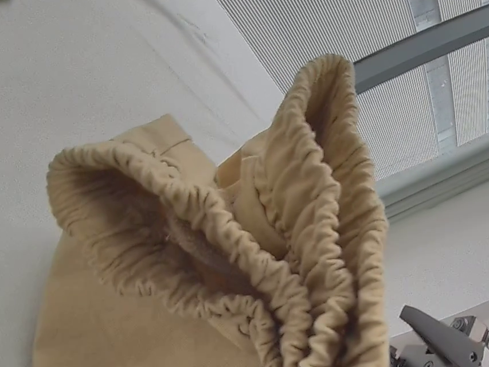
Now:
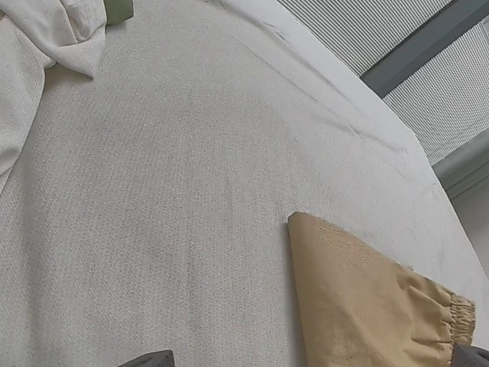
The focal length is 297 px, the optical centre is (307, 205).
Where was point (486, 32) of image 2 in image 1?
[427, 78]
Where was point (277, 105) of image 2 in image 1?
[160, 111]
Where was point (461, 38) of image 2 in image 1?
[398, 79]
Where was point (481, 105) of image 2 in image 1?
[406, 147]
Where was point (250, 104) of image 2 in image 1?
[123, 106]
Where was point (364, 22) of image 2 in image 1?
[307, 43]
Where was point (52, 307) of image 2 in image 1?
out of view
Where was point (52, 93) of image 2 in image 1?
out of view
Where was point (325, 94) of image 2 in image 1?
[232, 107]
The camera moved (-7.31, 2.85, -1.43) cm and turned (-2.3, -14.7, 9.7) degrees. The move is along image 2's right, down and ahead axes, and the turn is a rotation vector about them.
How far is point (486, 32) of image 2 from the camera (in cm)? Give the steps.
Same point in image 1: (427, 78)
Lens distortion: too large to triangulate
Depth ≈ 114.9 cm
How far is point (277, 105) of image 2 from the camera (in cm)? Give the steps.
Same point in image 1: (160, 111)
Lens distortion: too large to triangulate
Depth ≈ 39.9 cm
